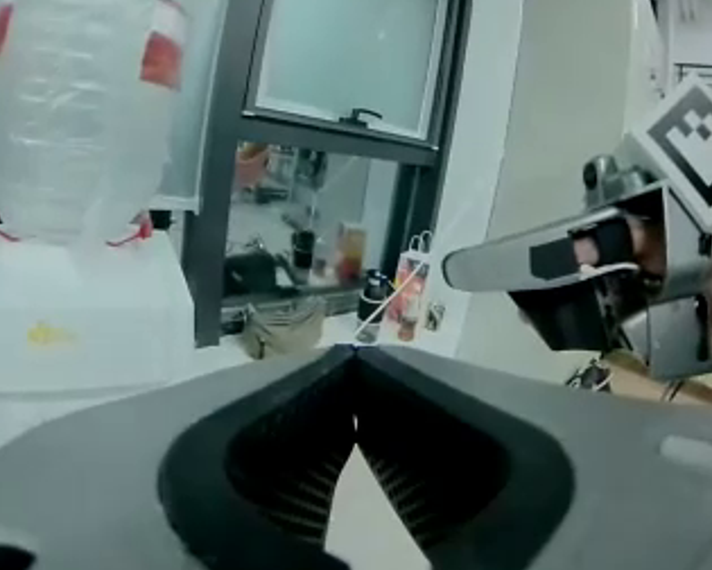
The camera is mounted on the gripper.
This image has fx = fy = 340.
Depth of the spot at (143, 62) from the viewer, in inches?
The camera is 11 inches from the spot at (143, 62).
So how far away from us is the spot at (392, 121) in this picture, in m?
It's 1.21 meters away.
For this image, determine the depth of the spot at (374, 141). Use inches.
About 45 inches.
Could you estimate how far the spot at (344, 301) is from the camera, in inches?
Roughly 57 inches.
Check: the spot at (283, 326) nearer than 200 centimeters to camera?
yes
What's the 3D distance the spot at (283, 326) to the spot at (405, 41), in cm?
They're about 114 centimeters apart.
